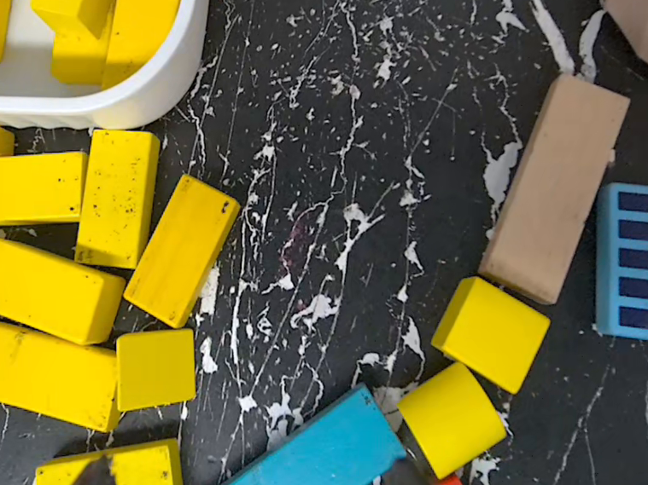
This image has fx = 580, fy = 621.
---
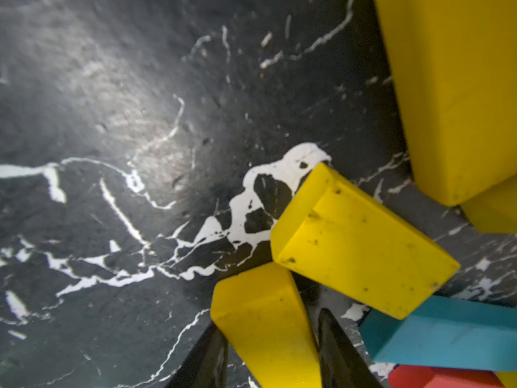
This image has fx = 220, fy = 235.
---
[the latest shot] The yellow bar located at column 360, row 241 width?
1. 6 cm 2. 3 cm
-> 2
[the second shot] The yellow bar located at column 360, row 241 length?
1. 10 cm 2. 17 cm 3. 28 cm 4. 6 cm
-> 4
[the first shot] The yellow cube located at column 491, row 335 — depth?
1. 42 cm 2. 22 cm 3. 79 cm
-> 2
